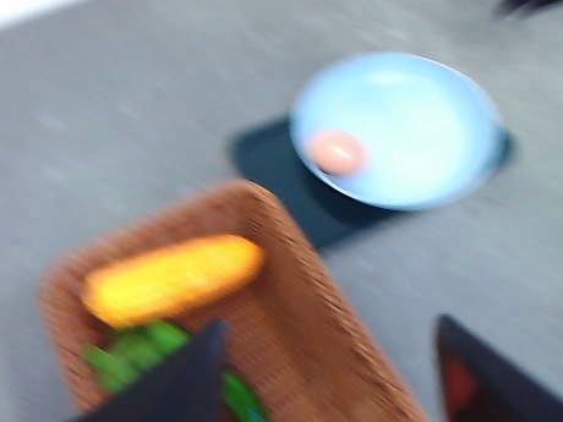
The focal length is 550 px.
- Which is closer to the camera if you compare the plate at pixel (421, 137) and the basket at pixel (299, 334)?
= basket
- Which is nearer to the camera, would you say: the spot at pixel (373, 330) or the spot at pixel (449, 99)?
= spot at pixel (373, 330)
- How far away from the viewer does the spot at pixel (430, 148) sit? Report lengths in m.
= 0.573
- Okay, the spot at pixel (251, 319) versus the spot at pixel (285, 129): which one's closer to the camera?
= spot at pixel (251, 319)
